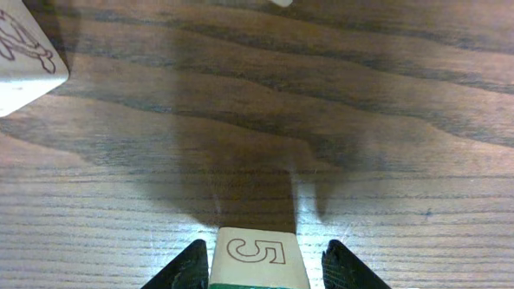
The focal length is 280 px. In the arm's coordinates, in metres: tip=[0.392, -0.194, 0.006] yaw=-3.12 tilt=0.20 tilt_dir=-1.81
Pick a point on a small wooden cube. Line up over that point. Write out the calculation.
Small wooden cube: pixel (261, 254)
Going straight down, the gripper lands at: (260, 256)
Offset right in the image ≈ 0.000 m
Offset up in the image ≈ 0.001 m
Image right, in the arm's axes = (cos(yaw), sin(yaw)) = (cos(-3.12), sin(-3.12)) = (-1.000, -0.022)
Image up, in the arm's axes = (-sin(yaw), cos(yaw)) = (0.022, -1.000)
Move = offset right × image right + offset up × image up = 0.000 × (-1.000, -0.022) + 0.001 × (0.022, -1.000) = (0.000, -0.001) m
New position = tip + move = (0.392, -0.194) + (0.000, -0.001) = (0.392, -0.195) m
Distance to move = √(0.000² + (-0.001)²) = 0.001 m
Lined up before the move (within 0.02 m)? 0.001 < 0.02, so yes
